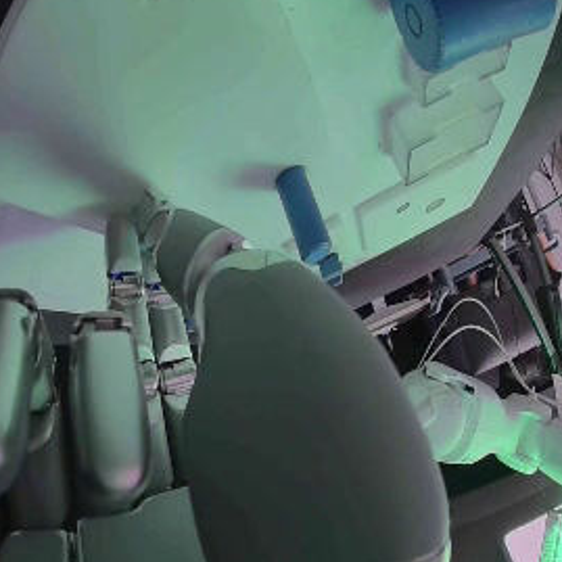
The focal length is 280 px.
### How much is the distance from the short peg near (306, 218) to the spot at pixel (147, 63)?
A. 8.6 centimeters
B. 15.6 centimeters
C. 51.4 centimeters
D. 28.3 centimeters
A. 8.6 centimeters

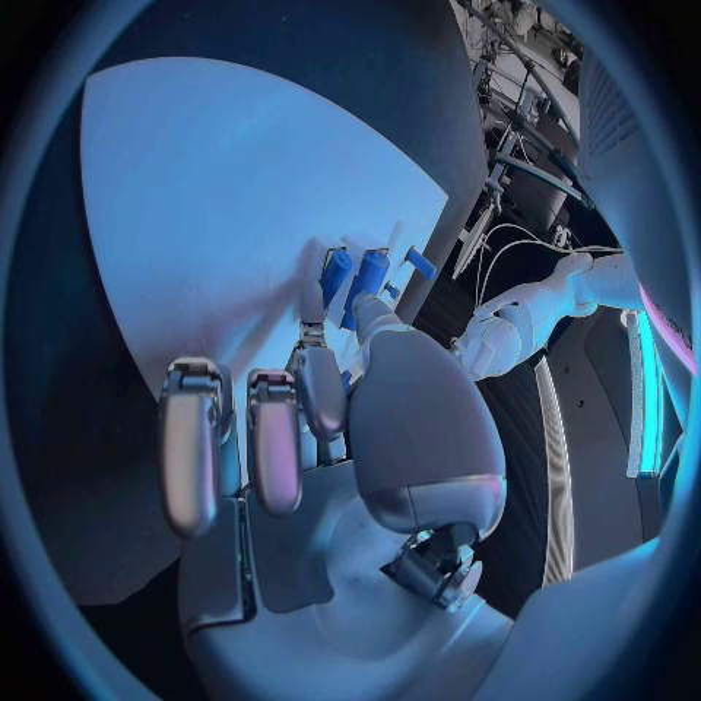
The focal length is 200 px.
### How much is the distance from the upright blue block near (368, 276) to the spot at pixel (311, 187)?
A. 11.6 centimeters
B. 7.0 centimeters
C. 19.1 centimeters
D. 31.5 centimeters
B. 7.0 centimeters

